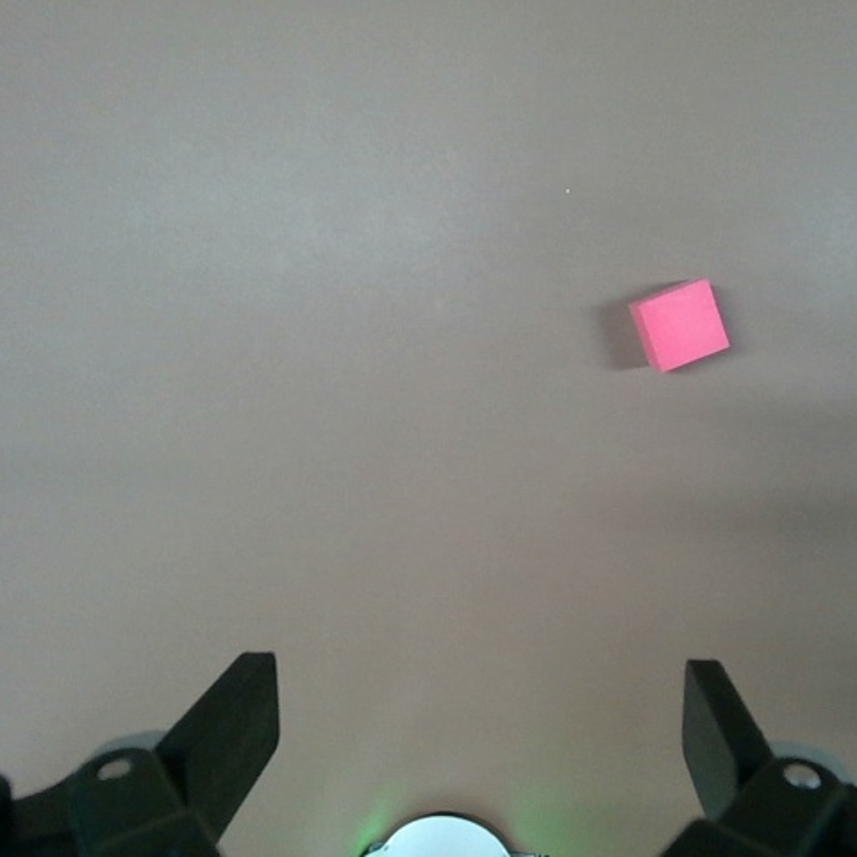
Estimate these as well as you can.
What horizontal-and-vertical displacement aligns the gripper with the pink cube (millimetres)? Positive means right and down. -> (+132, -121)
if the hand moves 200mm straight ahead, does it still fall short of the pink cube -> yes
